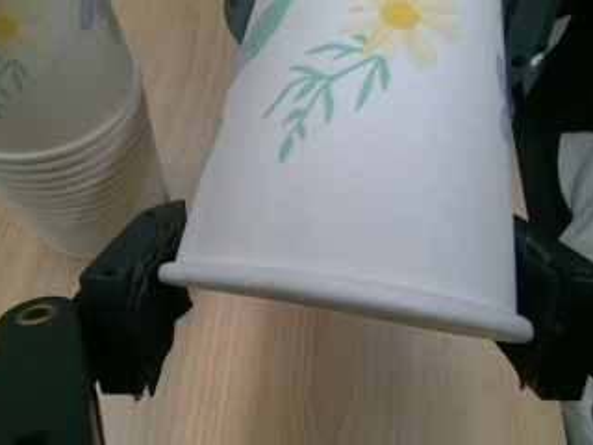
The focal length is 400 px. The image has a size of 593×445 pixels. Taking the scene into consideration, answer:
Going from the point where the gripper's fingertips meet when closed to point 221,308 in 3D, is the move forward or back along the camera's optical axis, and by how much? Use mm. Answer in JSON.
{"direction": "forward", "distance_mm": 98}

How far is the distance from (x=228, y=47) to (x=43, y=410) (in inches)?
11.27

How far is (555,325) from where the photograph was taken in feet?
0.22

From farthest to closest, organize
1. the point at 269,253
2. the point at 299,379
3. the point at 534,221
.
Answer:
the point at 534,221 → the point at 299,379 → the point at 269,253

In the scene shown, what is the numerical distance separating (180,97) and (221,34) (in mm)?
67

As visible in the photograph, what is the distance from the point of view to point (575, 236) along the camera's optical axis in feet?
0.85

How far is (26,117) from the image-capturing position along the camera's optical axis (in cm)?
11.6

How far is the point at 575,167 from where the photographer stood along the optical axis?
309 millimetres

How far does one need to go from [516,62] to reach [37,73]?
129 millimetres

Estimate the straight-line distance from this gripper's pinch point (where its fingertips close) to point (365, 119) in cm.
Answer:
5.6

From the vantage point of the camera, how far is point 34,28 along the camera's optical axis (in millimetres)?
99

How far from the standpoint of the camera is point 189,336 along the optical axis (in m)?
0.20

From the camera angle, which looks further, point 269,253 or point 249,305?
point 249,305

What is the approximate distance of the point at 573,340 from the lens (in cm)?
6.7

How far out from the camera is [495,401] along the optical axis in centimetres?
21.5

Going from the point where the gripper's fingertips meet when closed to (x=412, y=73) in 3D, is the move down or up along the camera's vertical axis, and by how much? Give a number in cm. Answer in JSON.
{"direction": "up", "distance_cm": 2.5}

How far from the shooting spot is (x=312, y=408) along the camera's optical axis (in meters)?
0.20

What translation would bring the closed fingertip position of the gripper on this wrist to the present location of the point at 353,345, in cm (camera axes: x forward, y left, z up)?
(10.2, -2.4, -6.3)

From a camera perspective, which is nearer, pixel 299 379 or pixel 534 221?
pixel 299 379

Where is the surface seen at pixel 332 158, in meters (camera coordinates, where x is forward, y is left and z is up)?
(0.057, -0.005, 0.009)

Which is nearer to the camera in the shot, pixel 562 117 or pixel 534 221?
pixel 534 221

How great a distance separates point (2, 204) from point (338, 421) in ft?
0.69

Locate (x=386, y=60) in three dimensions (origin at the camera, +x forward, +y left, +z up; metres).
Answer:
(0.062, -0.014, 0.025)

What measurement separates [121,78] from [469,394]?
220mm

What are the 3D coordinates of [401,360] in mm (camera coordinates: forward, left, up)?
(215, -55, -73)

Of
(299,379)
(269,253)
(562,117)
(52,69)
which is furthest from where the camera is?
(562,117)

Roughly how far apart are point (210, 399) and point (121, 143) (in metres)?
0.12
